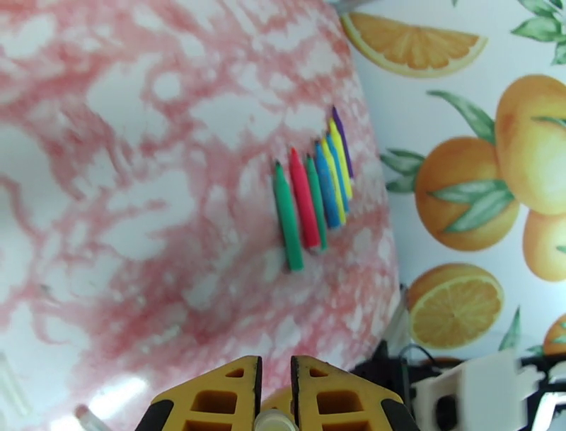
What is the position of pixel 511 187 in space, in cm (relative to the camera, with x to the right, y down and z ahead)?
(51.5, -7.0, 49.1)

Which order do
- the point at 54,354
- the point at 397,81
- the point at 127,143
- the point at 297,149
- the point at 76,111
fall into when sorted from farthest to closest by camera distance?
the point at 397,81 → the point at 297,149 → the point at 127,143 → the point at 76,111 → the point at 54,354

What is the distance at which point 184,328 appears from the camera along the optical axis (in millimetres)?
218

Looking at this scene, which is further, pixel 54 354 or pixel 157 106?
pixel 157 106

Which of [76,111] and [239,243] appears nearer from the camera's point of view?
[76,111]

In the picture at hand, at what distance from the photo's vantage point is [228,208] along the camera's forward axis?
267 millimetres

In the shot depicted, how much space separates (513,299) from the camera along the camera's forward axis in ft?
1.780

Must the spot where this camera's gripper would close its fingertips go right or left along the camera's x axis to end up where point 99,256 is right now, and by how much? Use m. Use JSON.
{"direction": "left", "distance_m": 0.119}

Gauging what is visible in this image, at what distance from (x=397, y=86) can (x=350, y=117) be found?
20.3 cm

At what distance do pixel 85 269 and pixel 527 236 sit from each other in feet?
2.530

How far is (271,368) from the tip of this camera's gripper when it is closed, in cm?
22.9

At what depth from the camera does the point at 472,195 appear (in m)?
0.559

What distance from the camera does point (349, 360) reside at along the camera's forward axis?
0.439m

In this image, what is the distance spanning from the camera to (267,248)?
0.998 feet

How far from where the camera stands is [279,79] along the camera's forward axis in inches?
13.46

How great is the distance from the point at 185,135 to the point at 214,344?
0.178 metres

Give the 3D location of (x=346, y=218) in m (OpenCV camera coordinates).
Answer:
(0.106, -0.001, 0.448)

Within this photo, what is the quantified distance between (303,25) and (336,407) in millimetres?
497

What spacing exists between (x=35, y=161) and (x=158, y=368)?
6.74 inches

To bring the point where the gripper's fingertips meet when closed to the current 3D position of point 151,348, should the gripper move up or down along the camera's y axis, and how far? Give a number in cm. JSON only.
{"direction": "down", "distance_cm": 4.7}

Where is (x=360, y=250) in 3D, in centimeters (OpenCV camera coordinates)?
(13.9, 5.1, 48.2)

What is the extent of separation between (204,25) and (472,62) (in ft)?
1.818

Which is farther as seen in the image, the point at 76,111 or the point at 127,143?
the point at 127,143

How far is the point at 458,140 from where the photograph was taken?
1.786 ft

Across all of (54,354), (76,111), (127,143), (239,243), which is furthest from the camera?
(239,243)

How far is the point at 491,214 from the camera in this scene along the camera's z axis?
0.541m

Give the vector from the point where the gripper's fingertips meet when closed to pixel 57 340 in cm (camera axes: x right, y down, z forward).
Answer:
(-14.1, 2.8, 4.7)
